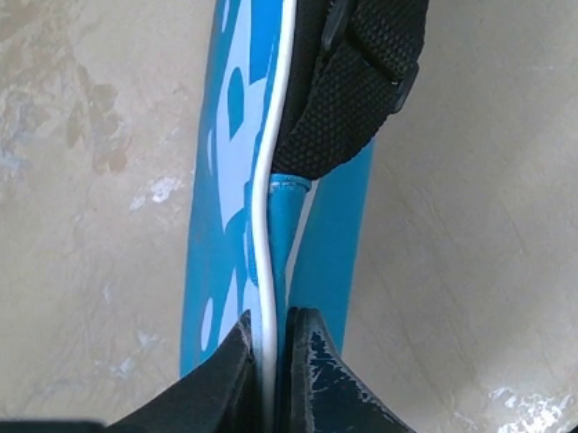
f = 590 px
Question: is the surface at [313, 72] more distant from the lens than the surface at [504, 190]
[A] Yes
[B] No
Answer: B

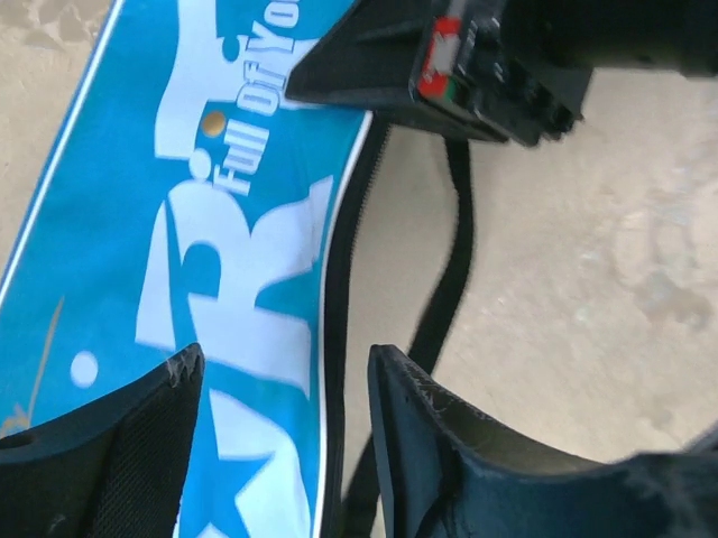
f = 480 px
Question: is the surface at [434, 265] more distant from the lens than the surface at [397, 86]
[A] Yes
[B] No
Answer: A

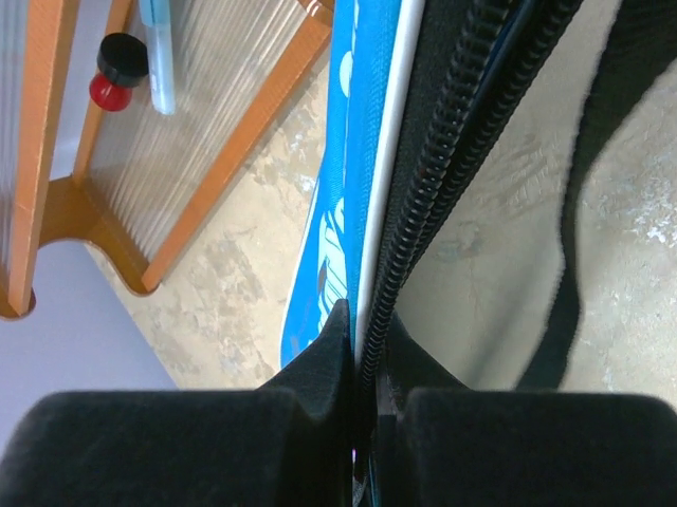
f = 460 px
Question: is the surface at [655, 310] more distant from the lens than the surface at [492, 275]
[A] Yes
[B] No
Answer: B

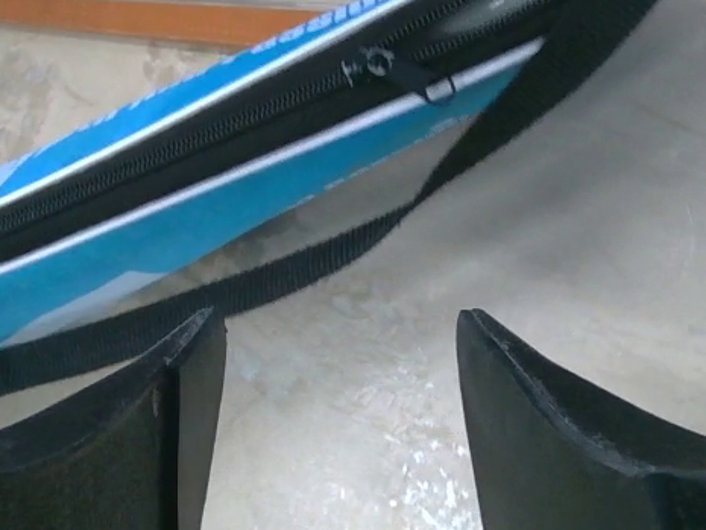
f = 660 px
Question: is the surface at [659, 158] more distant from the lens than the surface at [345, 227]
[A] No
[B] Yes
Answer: A

